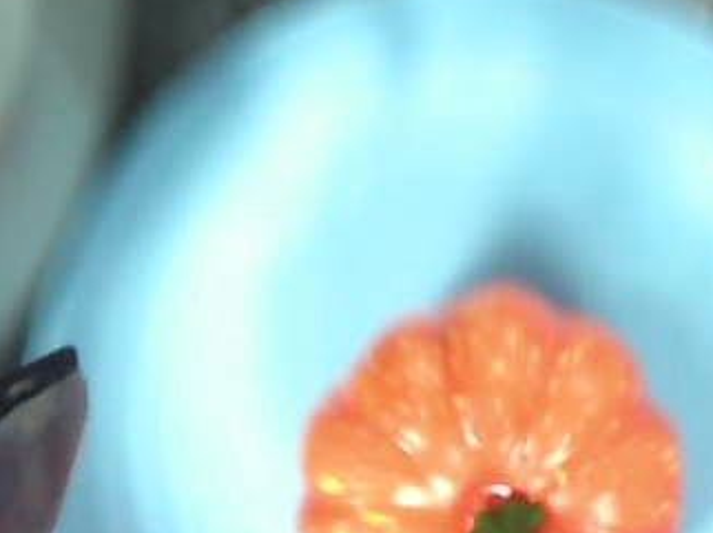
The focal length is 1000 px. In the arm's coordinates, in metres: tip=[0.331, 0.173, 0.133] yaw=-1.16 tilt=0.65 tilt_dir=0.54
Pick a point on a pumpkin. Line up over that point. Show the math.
Pumpkin: pixel (492, 485)
Where the gripper would land: (465, 403)
Offset right in the image ≈ 0.004 m
Offset up in the image ≈ -0.015 m
Image right, in the arm's axes = (cos(yaw), sin(yaw)) = (cos(-1.16), sin(-1.16)) = (0.399, -0.917)
Image up, in the arm's axes = (-sin(yaw), cos(yaw)) = (0.917, 0.399)
Move = offset right × image right + offset up × image up = 0.004 × (0.399, -0.917) + (-0.015) × (0.917, 0.399) = (-0.012, -0.010) m
New position = tip + move = (0.331, 0.173) + (-0.012, -0.010) = (0.319, 0.163) m
Length of the move = √((-0.012)² + (-0.010)²) = 0.016 m
Already lined up (within 0.02 m)? 0.016 < 0.02, so yes
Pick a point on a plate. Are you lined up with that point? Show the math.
Plate: pixel (443, 164)
Where the gripper would land: (465, 403)
Offset right in the image ≈ -0.009 m
Offset up in the image ≈ 0.064 m
Image right, in the arm's axes = (cos(yaw), sin(yaw)) = (cos(-1.16), sin(-1.16)) = (0.399, -0.917)
Image up, in the arm's axes = (-sin(yaw), cos(yaw)) = (0.917, 0.399)
Move = offset right × image right + offset up × image up = -0.009 × (0.399, -0.917) + 0.064 × (0.917, 0.399) = (0.055, 0.034) m
New position = tip + move = (0.331, 0.173) + (0.055, 0.034) = (0.386, 0.207) m
Length of the move = √(0.055² + 0.034²) = 0.065 m
Lined up (within 0.02 m)? 0.065 ≥ 0.02, so no
